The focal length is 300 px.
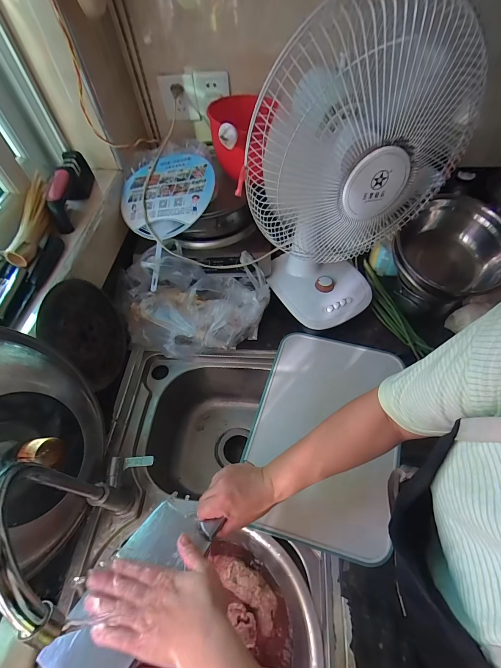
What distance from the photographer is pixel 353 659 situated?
339 mm

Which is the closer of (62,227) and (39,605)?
(39,605)

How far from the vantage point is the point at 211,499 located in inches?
14.63

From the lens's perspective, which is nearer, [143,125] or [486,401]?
[486,401]

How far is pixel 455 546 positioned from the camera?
0.211 m

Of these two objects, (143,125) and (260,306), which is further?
(143,125)

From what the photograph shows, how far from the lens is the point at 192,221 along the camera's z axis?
0.689 metres

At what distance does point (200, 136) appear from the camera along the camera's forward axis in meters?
0.906

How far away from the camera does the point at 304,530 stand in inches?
17.09

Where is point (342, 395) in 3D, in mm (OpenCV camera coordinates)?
(195, 135, 600)

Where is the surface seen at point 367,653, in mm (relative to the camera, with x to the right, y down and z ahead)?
(161, 444, 342)

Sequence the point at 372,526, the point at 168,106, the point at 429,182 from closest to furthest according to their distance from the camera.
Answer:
1. the point at 372,526
2. the point at 429,182
3. the point at 168,106

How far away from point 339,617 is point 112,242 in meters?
0.822

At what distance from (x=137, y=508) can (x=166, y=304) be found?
15.48 inches

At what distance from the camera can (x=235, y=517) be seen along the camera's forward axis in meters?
0.366

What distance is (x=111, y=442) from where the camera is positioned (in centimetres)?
56.3

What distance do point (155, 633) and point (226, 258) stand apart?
0.677 metres

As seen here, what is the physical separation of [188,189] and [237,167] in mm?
117

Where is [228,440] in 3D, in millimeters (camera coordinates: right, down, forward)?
(-54, 279, 731)

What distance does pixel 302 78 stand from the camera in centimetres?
38.5

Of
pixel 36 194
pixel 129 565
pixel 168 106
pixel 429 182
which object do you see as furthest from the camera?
pixel 168 106

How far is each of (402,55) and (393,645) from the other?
0.728 meters

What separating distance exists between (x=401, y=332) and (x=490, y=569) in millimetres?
539
